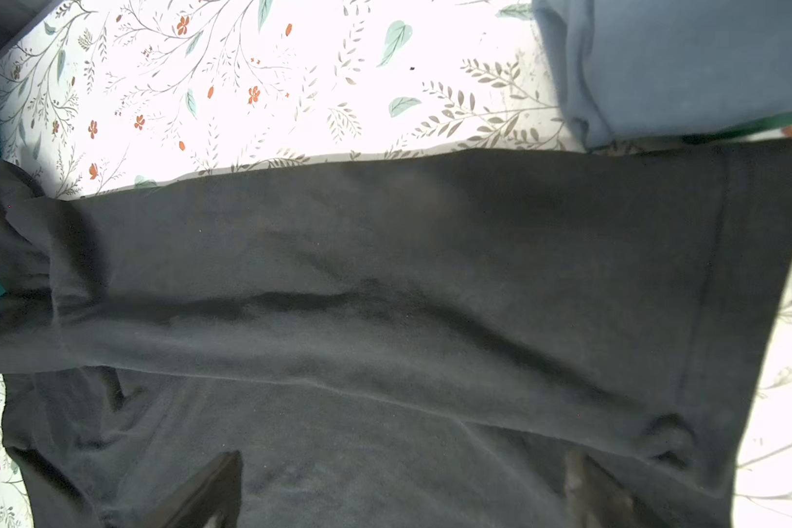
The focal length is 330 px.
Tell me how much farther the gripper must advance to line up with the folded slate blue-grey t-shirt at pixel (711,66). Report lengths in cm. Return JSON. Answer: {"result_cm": 7.3}
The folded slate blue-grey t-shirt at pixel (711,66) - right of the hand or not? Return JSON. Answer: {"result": true}
